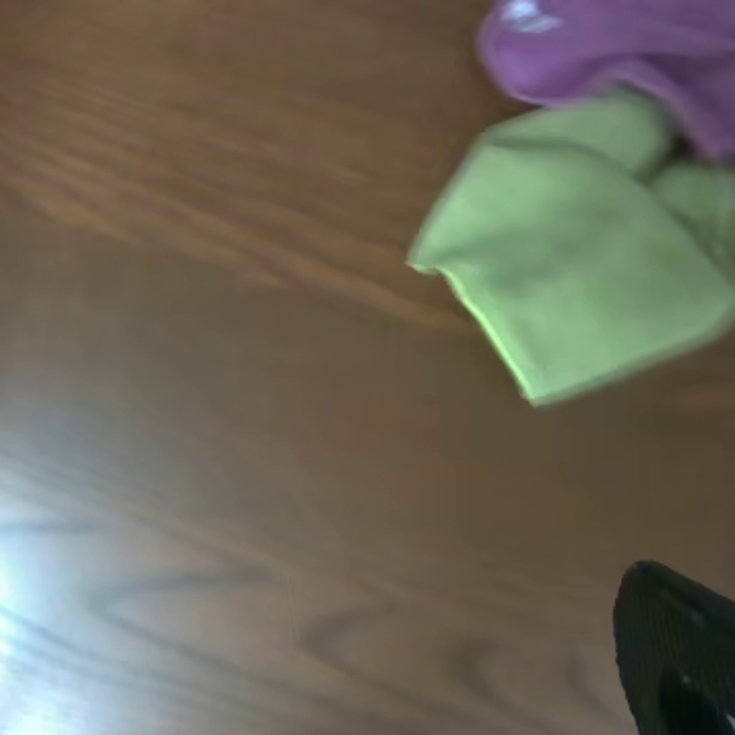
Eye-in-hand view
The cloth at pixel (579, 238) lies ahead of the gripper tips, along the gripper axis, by 33.2 cm.
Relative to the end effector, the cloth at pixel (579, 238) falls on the right.
